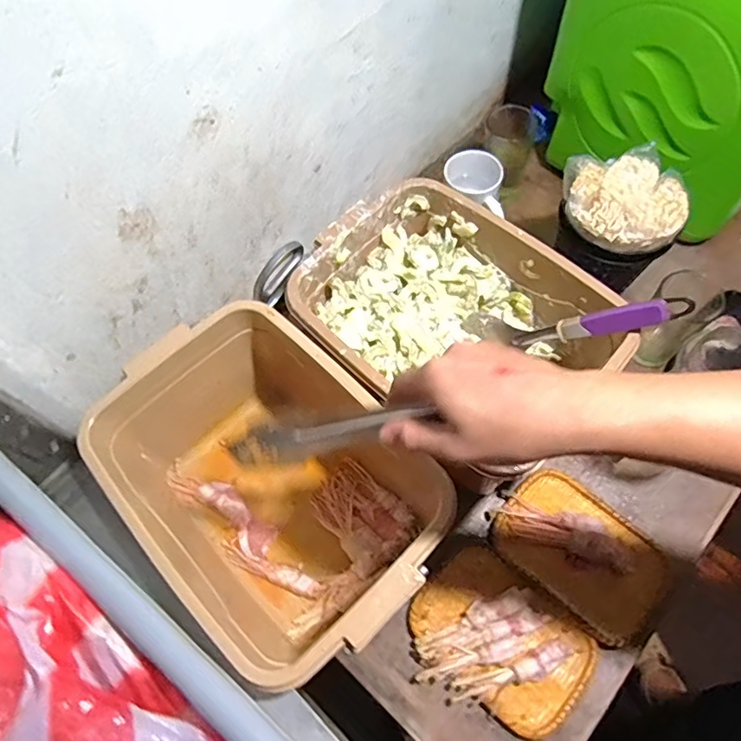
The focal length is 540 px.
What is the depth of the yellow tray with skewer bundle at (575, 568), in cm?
61.3
